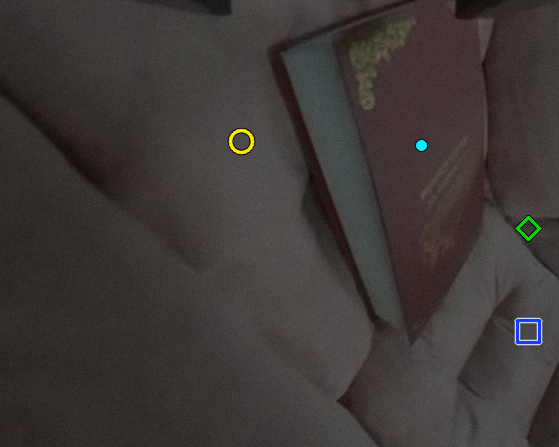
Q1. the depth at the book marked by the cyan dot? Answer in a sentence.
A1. The camera sees the book marked by the cyan dot at a depth of 0.143 meters.

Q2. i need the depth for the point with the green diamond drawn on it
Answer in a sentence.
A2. The picture puts the point with the green diamond drawn on it at a depth of 0.322 meters.

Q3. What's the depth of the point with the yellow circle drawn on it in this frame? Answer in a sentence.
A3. Looking through the camera, the point with the yellow circle drawn on it is about 0.119 meters away.

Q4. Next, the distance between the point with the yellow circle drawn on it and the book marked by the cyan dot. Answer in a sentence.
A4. The point with the yellow circle drawn on it and the book marked by the cyan dot are 0.101 meters apart.

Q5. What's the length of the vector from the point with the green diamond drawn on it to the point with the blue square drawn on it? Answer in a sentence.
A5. Measured point to point, the point with the green diamond drawn on it and the point with the blue square drawn on it are 0.150 meters apart.

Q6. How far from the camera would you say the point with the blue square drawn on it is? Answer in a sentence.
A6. The point with the blue square drawn on it sits 0.291 meters from the camera.

